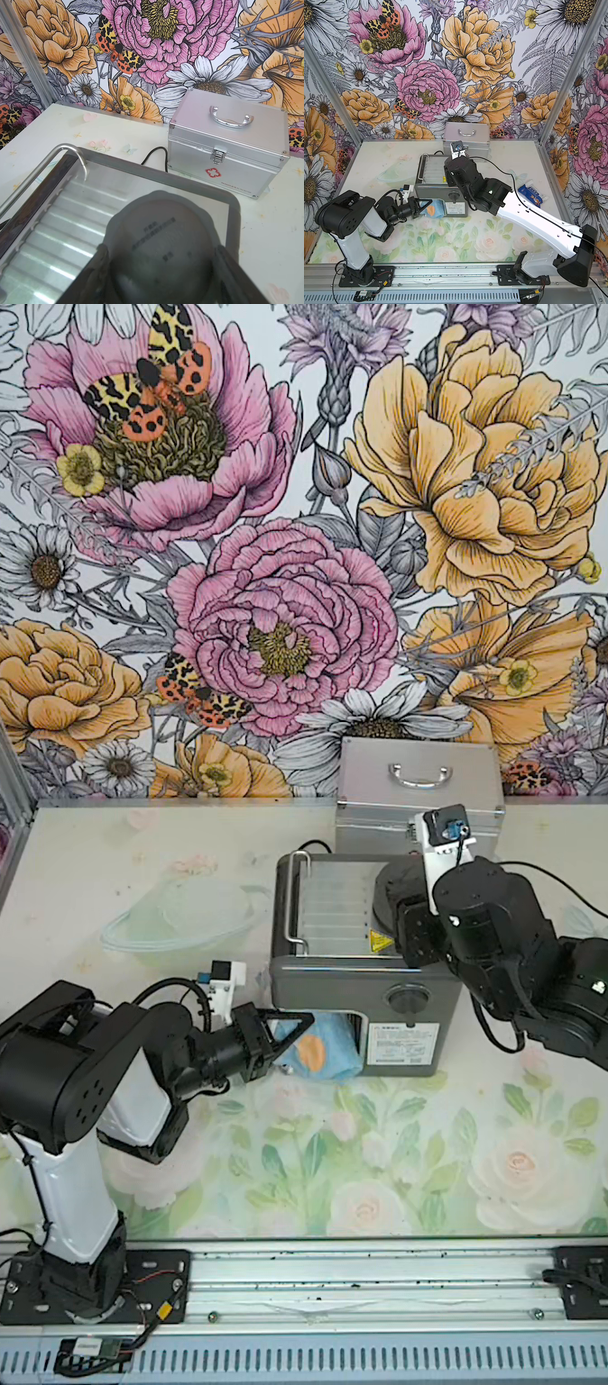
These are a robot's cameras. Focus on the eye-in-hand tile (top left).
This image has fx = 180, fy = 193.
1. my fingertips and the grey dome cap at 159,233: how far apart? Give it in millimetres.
10
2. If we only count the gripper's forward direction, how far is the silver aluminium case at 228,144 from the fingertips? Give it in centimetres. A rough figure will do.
30
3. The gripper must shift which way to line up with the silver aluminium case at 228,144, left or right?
right
